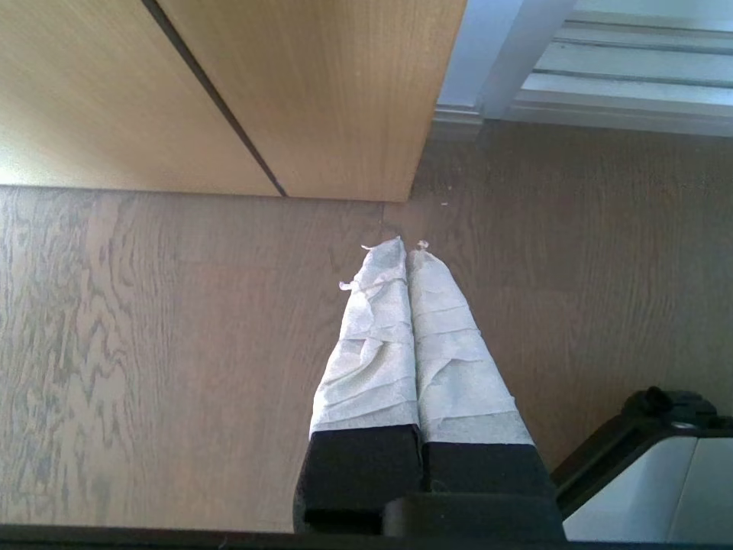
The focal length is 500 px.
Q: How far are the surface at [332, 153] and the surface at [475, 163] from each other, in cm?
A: Estimated: 28.0 cm.
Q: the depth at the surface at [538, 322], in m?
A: Close to 0.675 m.
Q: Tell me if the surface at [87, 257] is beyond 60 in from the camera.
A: no
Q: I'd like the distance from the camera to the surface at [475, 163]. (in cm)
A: 69.3 cm.
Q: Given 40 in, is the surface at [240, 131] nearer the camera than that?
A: yes
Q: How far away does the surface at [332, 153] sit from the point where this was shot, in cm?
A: 48.3 cm, roughly.
